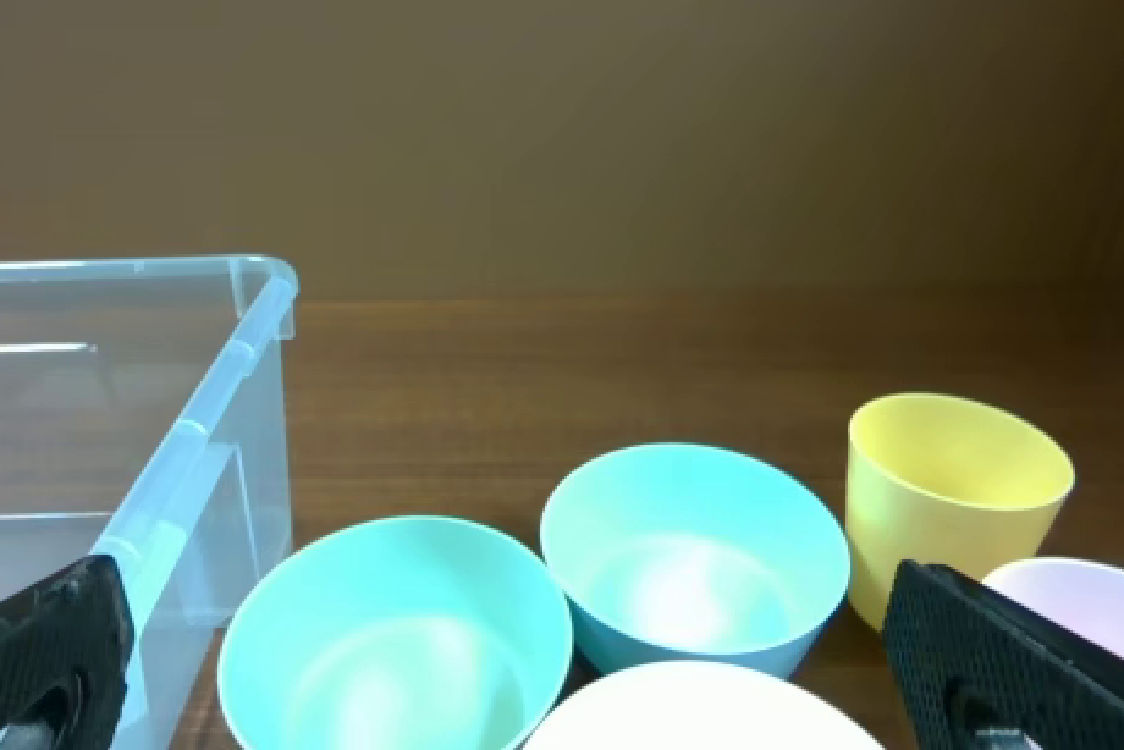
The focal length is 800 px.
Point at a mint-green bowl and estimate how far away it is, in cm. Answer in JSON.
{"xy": [397, 651], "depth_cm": 31.6}
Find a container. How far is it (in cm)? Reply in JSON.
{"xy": [23, 416], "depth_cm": 36.5}
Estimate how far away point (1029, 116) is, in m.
0.603
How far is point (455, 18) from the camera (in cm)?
55.0
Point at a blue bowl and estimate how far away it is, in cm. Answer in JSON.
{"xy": [695, 550], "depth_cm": 36.6}
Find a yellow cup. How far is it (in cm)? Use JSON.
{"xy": [961, 472], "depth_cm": 33.8}
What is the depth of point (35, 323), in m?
0.346
